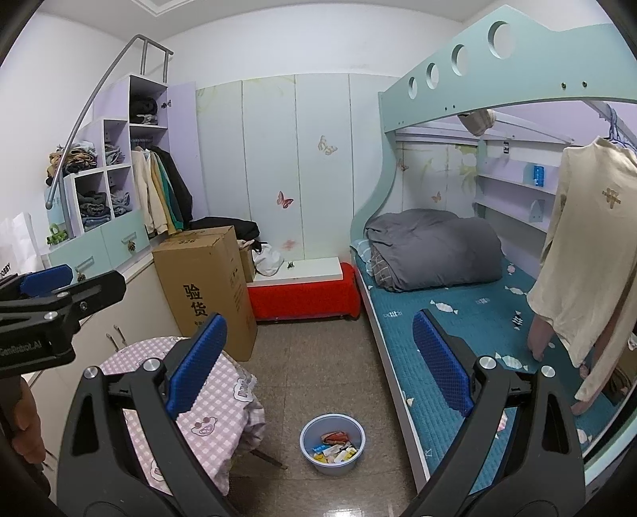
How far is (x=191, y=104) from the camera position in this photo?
145.1 centimetres

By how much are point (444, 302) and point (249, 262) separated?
127.2 cm

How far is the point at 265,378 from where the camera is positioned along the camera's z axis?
51.32 inches

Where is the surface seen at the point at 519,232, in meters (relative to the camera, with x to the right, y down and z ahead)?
(1.473, -0.093, 1.385)

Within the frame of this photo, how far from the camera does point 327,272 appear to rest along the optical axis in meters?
1.726

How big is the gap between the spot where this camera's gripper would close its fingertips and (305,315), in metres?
1.683

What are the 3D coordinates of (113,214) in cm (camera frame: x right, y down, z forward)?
(-112.0, -16.7, 96.9)

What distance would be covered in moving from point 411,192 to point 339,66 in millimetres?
1136

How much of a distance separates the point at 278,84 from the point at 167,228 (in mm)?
1275

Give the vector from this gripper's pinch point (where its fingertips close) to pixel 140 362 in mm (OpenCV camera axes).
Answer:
(-557, 325, 411)

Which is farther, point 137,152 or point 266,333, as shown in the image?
point 266,333

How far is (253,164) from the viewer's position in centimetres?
171.2

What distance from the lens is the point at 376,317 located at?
3.963ft

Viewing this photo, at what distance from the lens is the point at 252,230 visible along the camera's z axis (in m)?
1.730

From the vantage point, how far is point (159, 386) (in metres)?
0.059

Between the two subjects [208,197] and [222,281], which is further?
[208,197]

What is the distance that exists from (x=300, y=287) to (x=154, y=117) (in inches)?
67.07

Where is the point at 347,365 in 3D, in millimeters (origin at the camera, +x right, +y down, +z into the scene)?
(162, 738, 1373)

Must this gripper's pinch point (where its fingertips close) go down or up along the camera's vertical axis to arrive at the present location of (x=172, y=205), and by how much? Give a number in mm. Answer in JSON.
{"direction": "up", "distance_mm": 290}

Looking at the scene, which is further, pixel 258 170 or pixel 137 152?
pixel 258 170

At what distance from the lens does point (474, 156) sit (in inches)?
67.04

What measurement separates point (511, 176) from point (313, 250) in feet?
5.476

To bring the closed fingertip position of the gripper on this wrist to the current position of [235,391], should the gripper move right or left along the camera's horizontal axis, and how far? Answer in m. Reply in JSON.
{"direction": "left", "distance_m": 0.205}

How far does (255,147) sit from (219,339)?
1798mm

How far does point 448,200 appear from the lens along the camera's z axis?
6.037 feet
